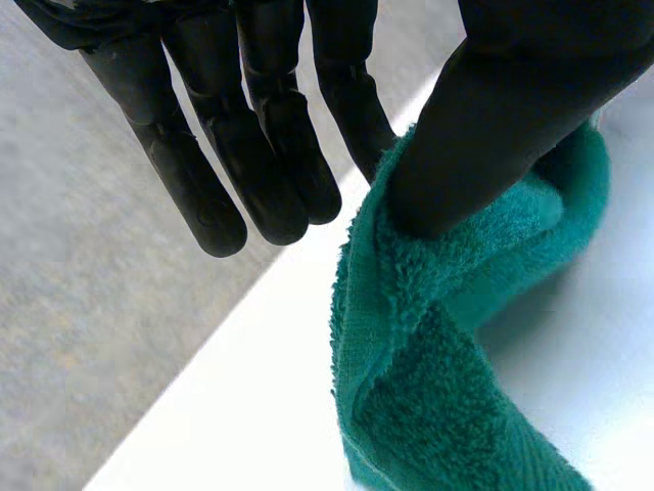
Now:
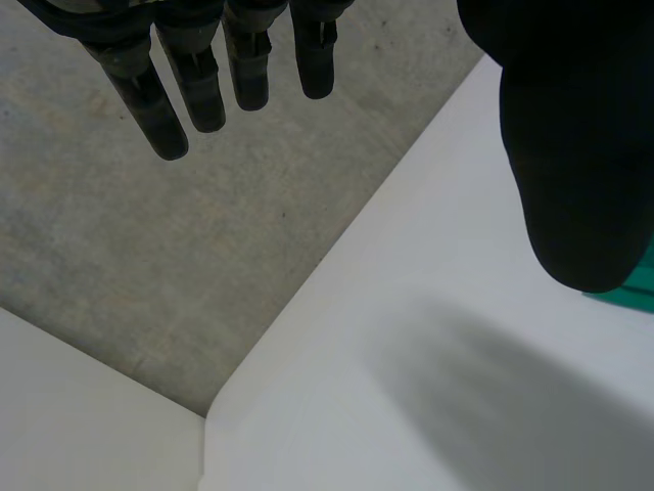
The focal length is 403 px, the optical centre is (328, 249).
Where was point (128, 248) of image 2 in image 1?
out of view
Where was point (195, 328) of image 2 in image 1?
[23, 457]
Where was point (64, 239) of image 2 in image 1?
out of view
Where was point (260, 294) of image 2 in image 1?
[111, 409]
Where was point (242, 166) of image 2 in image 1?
[103, 274]
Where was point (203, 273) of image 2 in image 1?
[43, 390]
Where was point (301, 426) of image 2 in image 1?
out of view
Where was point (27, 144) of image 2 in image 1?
out of view
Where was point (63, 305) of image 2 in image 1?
out of view
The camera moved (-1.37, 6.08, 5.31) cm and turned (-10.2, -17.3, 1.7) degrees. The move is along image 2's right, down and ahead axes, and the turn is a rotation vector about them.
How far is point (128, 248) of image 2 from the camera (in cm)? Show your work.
Same point in image 1: out of view, so can't triangulate
Estimated depth ≈ 60.9 cm
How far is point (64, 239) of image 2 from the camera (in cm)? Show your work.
Same point in image 1: out of view, so can't triangulate
Estimated depth ≈ 58.4 cm
